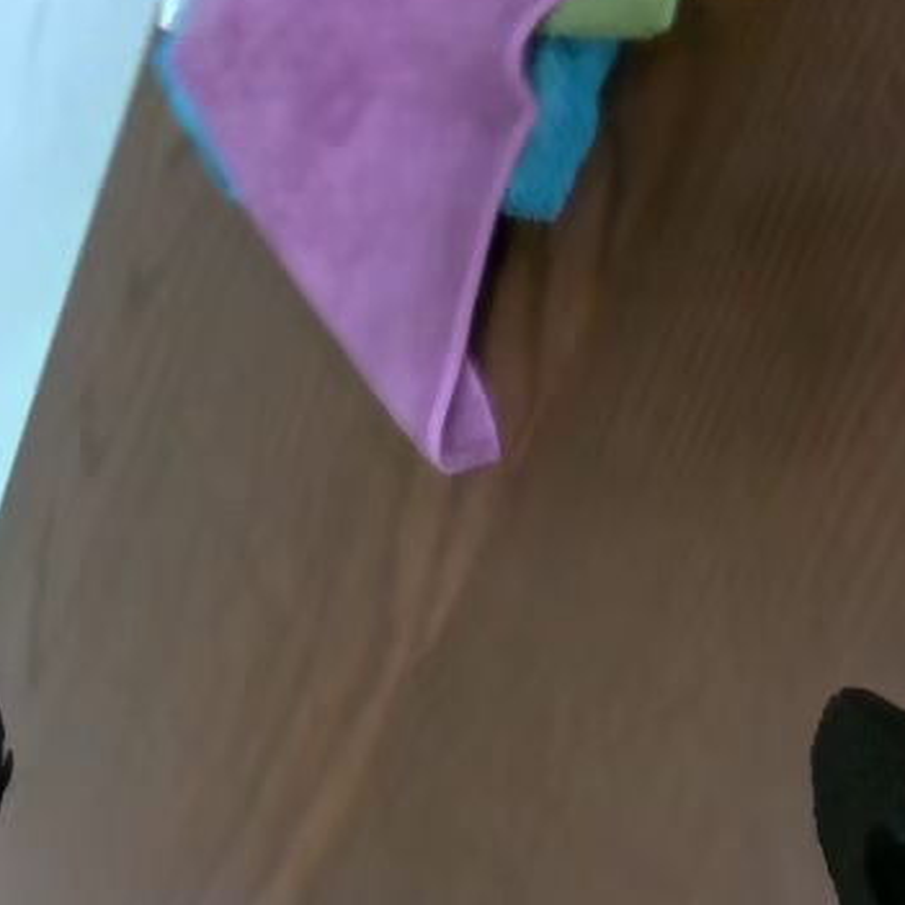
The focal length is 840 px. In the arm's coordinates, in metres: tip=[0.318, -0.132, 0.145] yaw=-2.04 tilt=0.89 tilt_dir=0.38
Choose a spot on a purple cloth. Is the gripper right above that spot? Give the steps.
Purple cloth: pixel (354, 83)
Spot straight below the gripper: (832, 637)
Error right in the picture: about -0.140 m
Error up in the picture: about 0.186 m
Picture right, in the arm's axes = (cos(yaw), sin(yaw)) = (cos(-2.04), sin(-2.04)) = (-0.452, -0.892)
Picture up, in the arm's axes = (-sin(yaw), cos(yaw)) = (0.892, -0.452)
Move = error right * picture right + error up * picture up = -0.140 * (-0.452, -0.892) + 0.186 * (0.892, -0.452) = (0.229, 0.041) m
Target = tip + move = (0.318, -0.132) + (0.229, 0.041) = (0.547, -0.091) m
Length of the move = sqrt(0.229^2 + 0.041^2) = 0.233 m
Lined up (within 0.02 m)? 0.233 >= 0.02, so no
